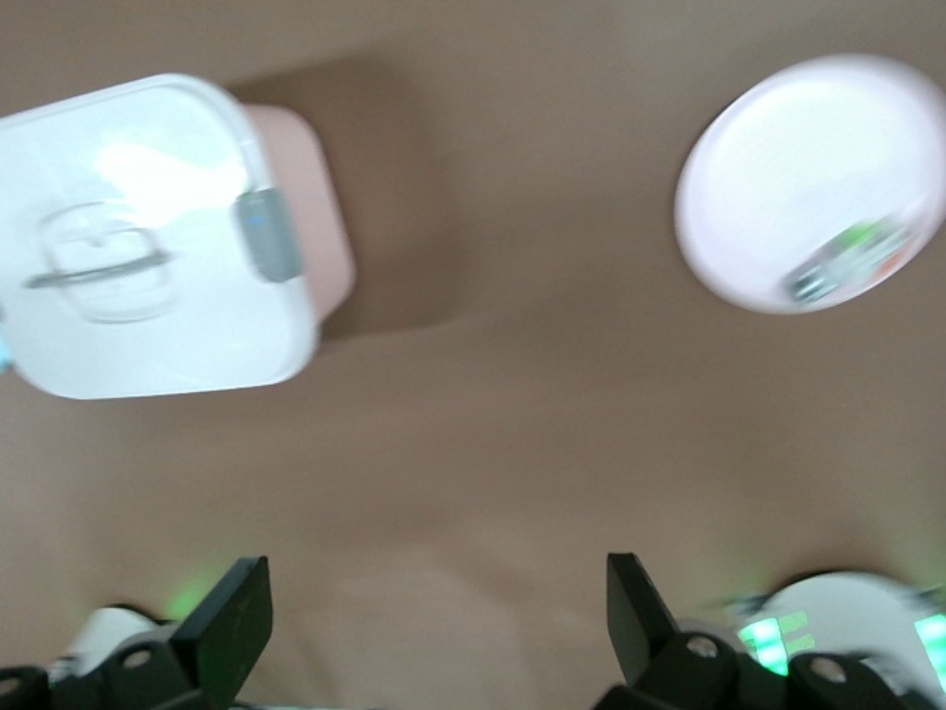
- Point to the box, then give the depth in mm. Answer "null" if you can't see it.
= <141, 237>, 447mm
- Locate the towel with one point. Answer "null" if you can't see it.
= null
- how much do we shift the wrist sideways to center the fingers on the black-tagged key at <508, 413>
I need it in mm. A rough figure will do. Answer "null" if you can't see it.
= null
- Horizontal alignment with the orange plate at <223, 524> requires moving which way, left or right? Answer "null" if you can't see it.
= null
